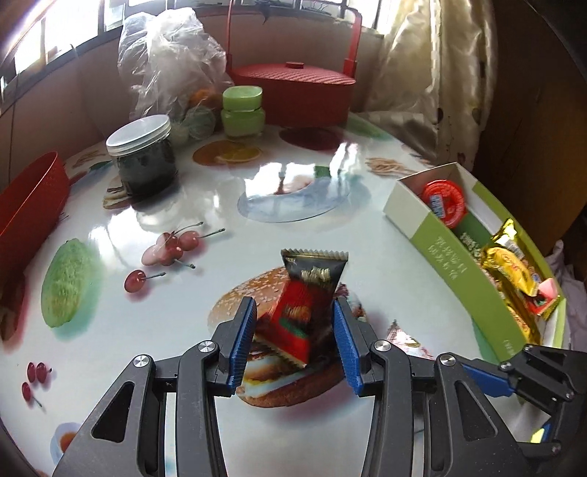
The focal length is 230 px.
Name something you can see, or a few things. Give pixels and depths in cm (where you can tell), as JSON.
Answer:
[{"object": "red oval tub", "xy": [29, 209]}, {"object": "white lid", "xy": [138, 132], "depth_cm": 15.5}, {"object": "green jar", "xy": [242, 110], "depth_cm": 22.6}, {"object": "handle", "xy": [352, 53]}, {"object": "plastic bag", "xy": [169, 59]}]

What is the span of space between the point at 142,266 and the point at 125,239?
3.9cm

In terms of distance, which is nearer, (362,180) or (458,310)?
(458,310)

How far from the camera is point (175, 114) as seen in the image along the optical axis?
217 millimetres

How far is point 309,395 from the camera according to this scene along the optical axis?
10.2cm

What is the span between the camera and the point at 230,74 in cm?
26.2

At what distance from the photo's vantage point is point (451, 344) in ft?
0.396

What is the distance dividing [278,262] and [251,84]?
10.19 inches

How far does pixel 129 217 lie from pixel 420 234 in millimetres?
253

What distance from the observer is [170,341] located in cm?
11.1

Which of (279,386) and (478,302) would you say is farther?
(478,302)

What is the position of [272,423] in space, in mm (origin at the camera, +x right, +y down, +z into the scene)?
(-10, 93, 91)

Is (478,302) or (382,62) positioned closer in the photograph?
(478,302)

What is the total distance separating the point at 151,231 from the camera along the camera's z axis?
159 millimetres

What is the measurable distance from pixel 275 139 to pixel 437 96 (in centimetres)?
48.5

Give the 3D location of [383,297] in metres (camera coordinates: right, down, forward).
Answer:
(0.062, 0.035, 0.142)

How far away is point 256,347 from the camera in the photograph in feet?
0.382

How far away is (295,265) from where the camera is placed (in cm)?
11.8
